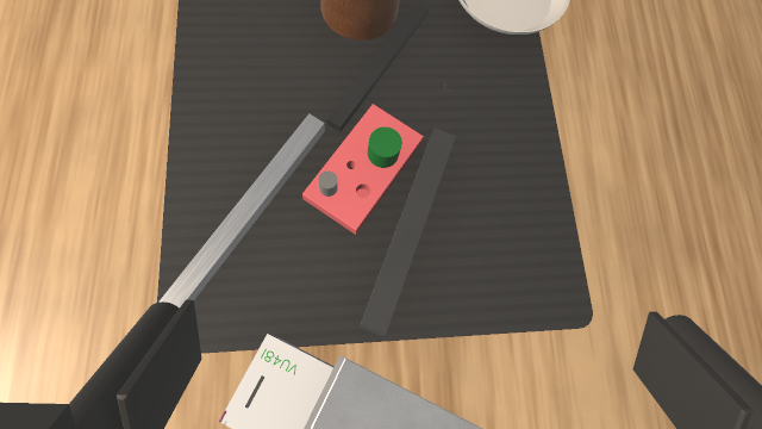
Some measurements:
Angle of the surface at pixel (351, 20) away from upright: 0°
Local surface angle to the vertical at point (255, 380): 90°
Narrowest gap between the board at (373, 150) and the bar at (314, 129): 1.7 cm
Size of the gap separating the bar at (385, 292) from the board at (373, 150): 0.4 cm
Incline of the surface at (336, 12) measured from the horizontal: 90°
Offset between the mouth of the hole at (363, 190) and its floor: 0.9 cm
